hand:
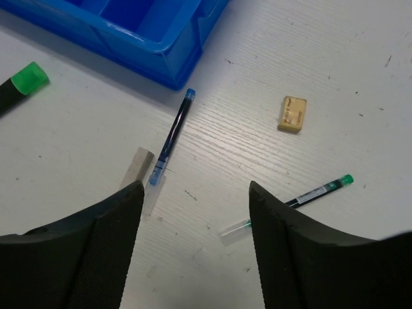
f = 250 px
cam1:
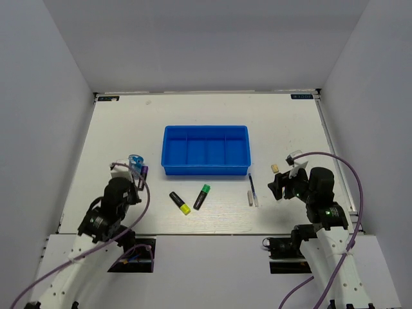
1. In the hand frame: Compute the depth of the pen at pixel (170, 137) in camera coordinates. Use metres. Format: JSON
{"answer_m": 0.268}
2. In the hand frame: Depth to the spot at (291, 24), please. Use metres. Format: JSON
{"answer_m": 0.285}
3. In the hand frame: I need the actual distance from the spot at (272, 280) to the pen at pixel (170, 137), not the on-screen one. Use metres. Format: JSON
{"answer_m": 0.194}
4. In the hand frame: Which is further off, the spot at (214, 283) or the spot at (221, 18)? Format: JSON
{"answer": "spot at (221, 18)"}
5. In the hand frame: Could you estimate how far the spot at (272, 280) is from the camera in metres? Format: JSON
{"answer_m": 0.100}
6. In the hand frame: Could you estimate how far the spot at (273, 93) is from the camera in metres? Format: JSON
{"answer_m": 0.272}
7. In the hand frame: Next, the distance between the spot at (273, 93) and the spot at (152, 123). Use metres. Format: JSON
{"answer_m": 0.135}
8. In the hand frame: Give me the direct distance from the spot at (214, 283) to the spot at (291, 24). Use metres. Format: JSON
{"answer_m": 0.292}
